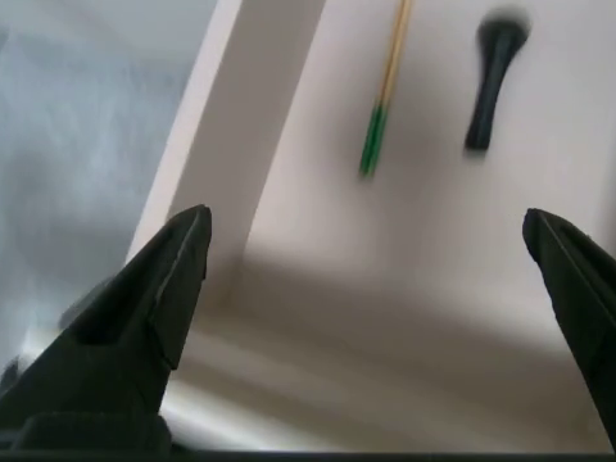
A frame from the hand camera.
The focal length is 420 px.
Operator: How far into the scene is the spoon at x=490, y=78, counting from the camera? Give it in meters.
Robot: 0.38 meters
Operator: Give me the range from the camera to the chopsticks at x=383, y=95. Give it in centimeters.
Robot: 41 centimeters
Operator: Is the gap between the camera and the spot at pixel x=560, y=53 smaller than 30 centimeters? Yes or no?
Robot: no
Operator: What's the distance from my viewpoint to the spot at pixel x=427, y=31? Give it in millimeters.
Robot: 410 millimeters
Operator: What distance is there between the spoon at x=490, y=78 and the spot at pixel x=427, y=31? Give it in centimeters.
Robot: 8 centimeters
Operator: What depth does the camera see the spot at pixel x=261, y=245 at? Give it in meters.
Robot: 0.42 meters
